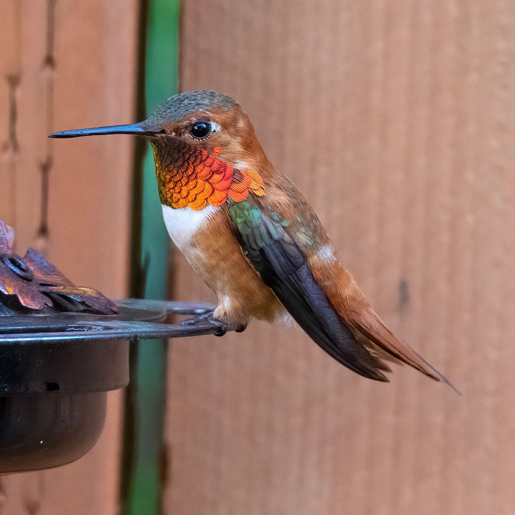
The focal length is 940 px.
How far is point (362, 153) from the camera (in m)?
0.218
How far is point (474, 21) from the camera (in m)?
0.212
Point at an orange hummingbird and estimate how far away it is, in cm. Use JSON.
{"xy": [257, 233], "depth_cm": 16.0}
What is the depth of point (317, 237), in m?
0.167
